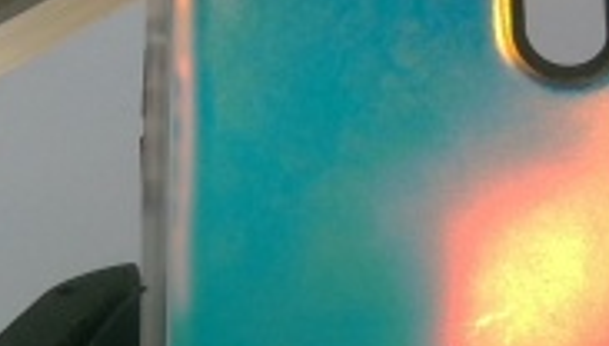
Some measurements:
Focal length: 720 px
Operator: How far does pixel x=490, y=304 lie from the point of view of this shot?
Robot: ~8.2 centimetres
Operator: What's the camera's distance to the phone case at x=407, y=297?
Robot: ~8.3 centimetres
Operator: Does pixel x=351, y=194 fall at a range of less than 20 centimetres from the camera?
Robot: yes
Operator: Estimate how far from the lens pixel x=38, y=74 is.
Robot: ~35.4 centimetres
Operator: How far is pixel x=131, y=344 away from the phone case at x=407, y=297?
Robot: ~3.3 centimetres
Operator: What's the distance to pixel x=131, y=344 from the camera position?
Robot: ~8.4 centimetres
